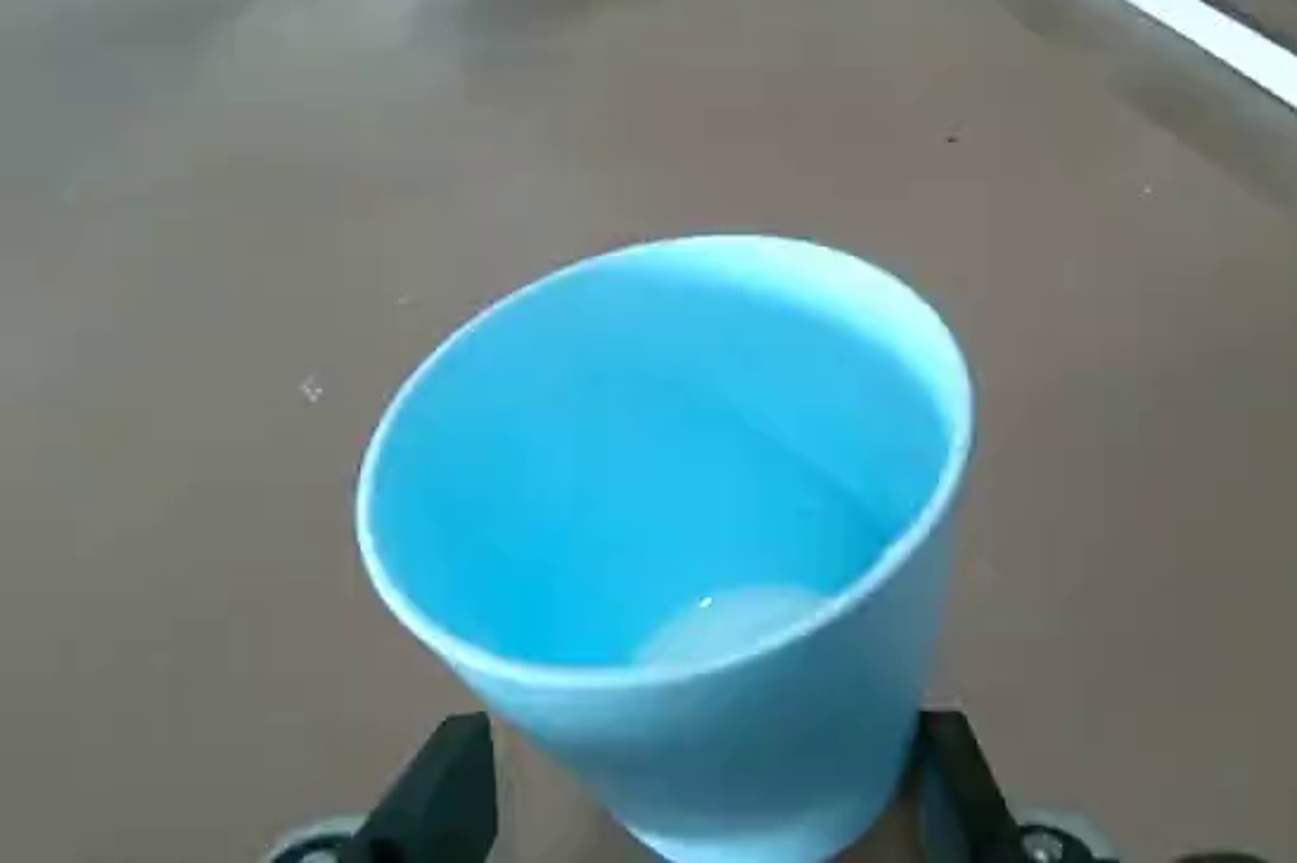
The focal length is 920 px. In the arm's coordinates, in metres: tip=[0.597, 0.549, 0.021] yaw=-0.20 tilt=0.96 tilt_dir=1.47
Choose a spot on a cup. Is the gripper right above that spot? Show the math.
Cup: pixel (674, 539)
Where the gripper would land: (726, 772)
Gap right in the picture ≈ -0.005 m
Gap up in the picture ≈ 0.028 m
Picture right, in the arm's axes = (cos(yaw), sin(yaw)) = (cos(-0.20), sin(-0.20)) = (0.980, -0.199)
Picture up, in the arm's axes = (-sin(yaw), cos(yaw)) = (0.199, 0.980)
Move = gap right · picture right + gap up · picture up = -0.005 · (0.980, -0.199) + 0.028 · (0.199, 0.980) = (0.001, 0.028) m
Goal = tip + move = (0.597, 0.549) + (0.001, 0.028) = (0.598, 0.577) m
Length of the move = √(0.001² + 0.028²) = 0.028 m
Lined up (within 0.02 m)? 0.028 ≥ 0.02, so no
